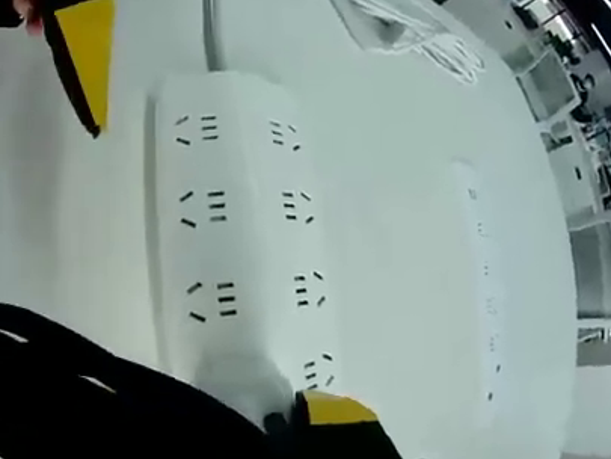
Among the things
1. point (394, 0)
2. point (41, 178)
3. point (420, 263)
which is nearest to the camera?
point (41, 178)

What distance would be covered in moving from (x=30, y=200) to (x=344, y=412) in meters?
0.18

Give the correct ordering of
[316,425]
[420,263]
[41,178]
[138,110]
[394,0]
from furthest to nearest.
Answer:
[394,0] > [420,263] > [138,110] > [41,178] > [316,425]

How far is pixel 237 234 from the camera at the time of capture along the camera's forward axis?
149mm

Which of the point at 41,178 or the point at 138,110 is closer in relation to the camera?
the point at 41,178

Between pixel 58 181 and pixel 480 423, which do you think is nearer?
pixel 58 181

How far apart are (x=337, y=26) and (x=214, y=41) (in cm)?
15.2

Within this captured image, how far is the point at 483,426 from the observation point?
10.77 inches

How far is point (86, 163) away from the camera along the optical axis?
0.481 feet

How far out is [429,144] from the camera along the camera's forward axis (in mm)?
308

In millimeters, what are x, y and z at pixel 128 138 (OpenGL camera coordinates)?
(-102, 57, -163)

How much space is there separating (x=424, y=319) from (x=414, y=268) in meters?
0.04

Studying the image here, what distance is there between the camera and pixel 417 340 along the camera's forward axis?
23.6 cm

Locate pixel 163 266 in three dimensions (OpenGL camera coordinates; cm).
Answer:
(-6.8, -1.8, -14.2)

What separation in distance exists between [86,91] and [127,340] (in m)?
0.12

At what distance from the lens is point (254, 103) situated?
17.4 centimetres

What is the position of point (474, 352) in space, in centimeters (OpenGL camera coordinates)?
(17.9, -11.9, -27.7)

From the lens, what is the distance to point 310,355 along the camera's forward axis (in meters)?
0.15

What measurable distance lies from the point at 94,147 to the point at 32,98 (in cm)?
6.3

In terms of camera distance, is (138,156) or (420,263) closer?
(138,156)

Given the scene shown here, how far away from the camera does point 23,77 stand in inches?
5.19

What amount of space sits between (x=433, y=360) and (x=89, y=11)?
30.8cm

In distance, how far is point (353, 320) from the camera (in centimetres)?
20.9
